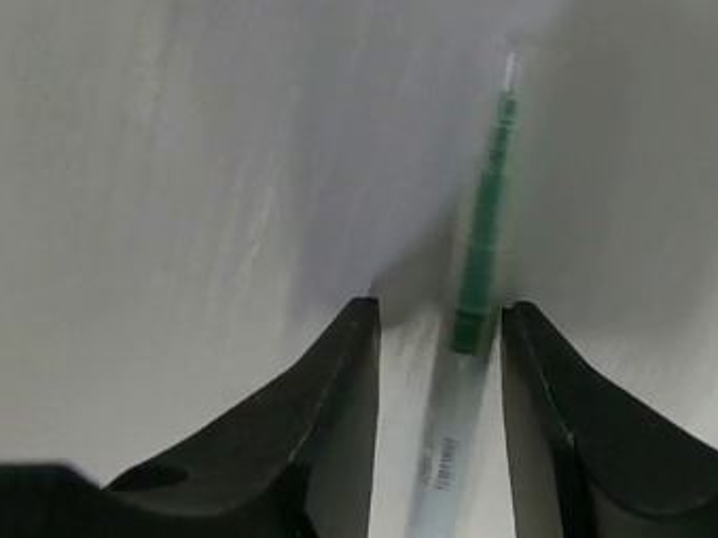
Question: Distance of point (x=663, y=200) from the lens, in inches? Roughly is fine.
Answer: 5 in.

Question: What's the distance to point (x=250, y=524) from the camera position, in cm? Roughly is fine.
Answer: 6 cm.

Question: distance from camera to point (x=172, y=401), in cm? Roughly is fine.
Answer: 17 cm.

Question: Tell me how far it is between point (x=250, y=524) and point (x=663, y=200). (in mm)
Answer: 100 mm.

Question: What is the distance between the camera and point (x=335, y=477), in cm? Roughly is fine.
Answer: 9 cm.

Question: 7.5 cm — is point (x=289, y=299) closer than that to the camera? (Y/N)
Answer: N.

